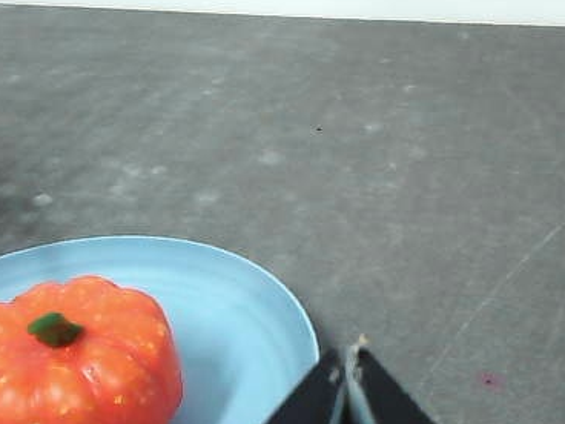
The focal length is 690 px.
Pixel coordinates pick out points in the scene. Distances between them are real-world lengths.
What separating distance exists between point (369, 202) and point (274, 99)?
0.181m

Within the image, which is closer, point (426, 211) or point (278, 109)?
point (426, 211)

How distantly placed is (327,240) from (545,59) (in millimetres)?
346

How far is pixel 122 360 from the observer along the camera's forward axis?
23.6cm

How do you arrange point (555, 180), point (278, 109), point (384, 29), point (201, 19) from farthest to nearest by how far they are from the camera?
point (201, 19) > point (384, 29) > point (278, 109) > point (555, 180)

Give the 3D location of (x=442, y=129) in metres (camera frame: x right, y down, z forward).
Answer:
(0.117, -0.060, 0.500)

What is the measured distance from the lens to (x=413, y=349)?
30.7 cm

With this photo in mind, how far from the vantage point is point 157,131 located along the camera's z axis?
0.525 m

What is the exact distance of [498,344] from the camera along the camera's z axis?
304 millimetres

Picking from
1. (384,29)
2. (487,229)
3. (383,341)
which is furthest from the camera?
(384,29)

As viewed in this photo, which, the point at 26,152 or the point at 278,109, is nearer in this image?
the point at 26,152

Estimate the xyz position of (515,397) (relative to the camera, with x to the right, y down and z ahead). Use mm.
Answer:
(96, 77, 278)

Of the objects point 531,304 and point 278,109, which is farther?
point 278,109

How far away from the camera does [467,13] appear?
0.721 meters

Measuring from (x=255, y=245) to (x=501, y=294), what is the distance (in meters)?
0.137

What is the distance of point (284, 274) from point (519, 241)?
0.130 meters

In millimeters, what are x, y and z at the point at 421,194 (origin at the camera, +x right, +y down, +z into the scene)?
(86, -11, 423)

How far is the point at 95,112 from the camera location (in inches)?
22.06

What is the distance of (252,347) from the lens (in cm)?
31.0

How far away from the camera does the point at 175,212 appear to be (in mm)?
424

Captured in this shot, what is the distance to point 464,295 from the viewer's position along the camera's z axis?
33.5 cm

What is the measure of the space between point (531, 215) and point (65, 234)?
270 mm

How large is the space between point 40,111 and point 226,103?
0.144 meters
